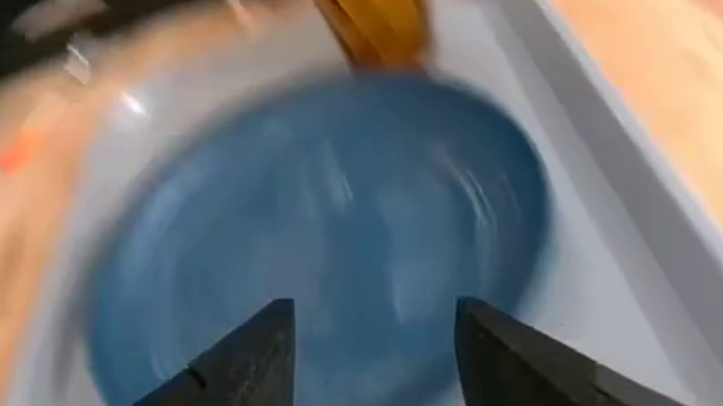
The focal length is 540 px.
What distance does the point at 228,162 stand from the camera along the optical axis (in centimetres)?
32.8

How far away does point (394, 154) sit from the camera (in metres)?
0.315

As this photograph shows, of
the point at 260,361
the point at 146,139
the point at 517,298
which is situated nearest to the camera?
the point at 260,361

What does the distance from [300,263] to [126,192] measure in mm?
177

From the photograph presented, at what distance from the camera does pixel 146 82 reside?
0.455 meters

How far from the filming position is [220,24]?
531 mm

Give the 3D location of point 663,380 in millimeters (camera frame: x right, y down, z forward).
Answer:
(117, 69, 213)

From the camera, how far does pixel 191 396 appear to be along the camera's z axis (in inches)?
2.46

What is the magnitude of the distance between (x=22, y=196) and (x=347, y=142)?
0.969 ft

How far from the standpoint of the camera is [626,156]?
28.4cm

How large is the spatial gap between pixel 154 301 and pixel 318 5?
206mm

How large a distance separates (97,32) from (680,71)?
555 millimetres

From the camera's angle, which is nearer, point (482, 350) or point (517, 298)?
point (482, 350)

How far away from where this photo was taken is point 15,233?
0.404m

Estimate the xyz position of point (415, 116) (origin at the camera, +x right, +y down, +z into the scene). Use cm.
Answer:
(3.1, -5.0, 31.5)

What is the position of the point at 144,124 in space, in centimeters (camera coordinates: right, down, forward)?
(-18.2, -6.6, 44.6)

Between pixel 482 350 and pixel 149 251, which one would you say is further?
pixel 149 251

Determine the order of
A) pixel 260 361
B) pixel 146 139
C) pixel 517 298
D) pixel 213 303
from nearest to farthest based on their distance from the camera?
pixel 260 361 < pixel 517 298 < pixel 213 303 < pixel 146 139

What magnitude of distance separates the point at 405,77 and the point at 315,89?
0.056m

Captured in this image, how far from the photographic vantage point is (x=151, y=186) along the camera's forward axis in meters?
0.310

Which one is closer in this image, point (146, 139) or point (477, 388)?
point (477, 388)

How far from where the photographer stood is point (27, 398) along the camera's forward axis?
0.894ft

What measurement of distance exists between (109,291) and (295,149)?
0.134m
